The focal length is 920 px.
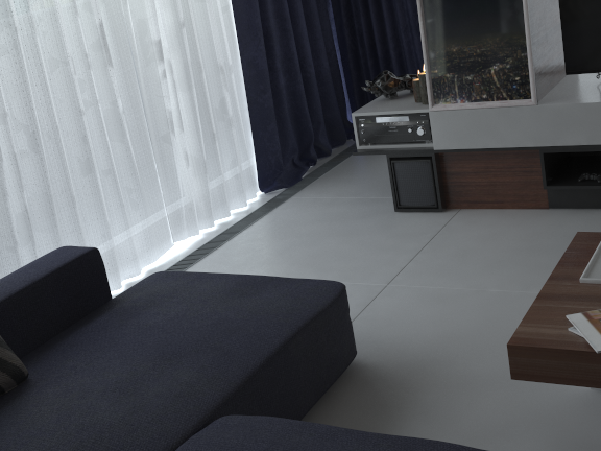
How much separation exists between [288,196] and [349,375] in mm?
2187

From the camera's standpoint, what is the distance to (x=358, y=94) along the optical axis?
6117 mm

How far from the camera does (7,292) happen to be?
114 inches

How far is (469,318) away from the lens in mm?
3350

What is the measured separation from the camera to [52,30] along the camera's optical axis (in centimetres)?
382

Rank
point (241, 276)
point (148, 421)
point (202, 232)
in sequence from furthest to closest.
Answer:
point (202, 232) > point (241, 276) > point (148, 421)

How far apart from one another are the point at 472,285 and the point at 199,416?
1569mm

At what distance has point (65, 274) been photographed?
309 centimetres

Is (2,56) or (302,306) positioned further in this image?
(2,56)

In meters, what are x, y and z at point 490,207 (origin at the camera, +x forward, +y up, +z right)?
(4.42, 0.09, 0.90)

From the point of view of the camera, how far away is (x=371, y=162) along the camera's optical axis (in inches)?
220

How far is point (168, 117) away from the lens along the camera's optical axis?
4477 millimetres

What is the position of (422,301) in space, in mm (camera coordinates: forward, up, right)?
(3561, -286, 462)

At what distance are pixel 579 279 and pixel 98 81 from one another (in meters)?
2.37

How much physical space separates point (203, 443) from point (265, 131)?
3.22 m

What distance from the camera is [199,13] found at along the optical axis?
187 inches

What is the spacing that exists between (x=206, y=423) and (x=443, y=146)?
235 cm

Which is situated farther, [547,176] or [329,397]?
[547,176]

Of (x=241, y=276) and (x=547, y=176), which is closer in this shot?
(x=241, y=276)

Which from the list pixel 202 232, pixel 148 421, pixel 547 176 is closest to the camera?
pixel 148 421

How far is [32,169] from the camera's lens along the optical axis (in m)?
3.76

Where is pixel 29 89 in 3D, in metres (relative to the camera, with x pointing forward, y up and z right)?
(3.68, 0.55, -1.10)

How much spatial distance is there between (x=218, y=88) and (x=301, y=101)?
81 cm
